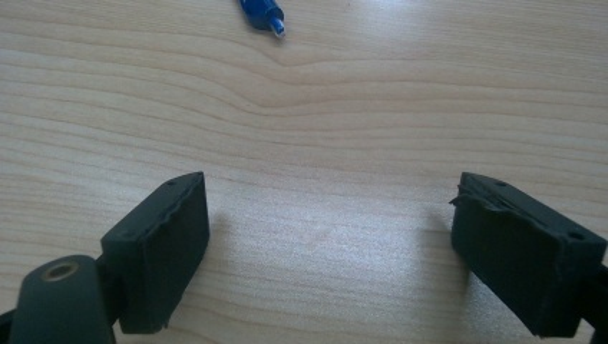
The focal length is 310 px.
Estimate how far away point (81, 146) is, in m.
0.121
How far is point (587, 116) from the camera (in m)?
0.129
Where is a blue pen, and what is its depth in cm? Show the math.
Position in the image: (264, 15)
Edges: (248, 19), (283, 19)
Span in pixels = 283 - 248 = 35 px
Real span ≈ 1.7 cm
Depth = focal length * real span / span in pixels = 310 * 1.7 / 35 = 15.1 cm
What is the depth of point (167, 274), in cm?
6.8
